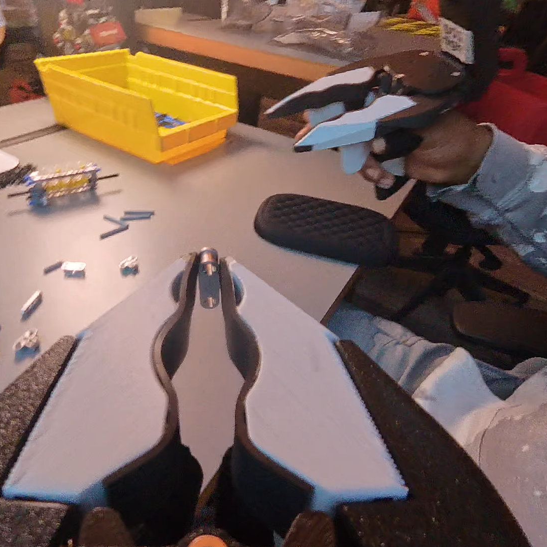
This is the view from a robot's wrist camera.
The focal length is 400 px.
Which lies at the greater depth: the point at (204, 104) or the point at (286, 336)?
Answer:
point at (204, 104)
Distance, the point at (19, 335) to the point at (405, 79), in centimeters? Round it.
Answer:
40
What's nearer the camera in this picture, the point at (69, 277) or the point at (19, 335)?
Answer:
point at (19, 335)
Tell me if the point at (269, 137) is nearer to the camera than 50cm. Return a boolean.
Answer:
false
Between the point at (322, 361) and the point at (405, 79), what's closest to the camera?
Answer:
point at (322, 361)
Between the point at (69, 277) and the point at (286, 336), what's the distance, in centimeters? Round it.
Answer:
37
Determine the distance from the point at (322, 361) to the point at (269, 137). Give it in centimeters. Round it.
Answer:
80
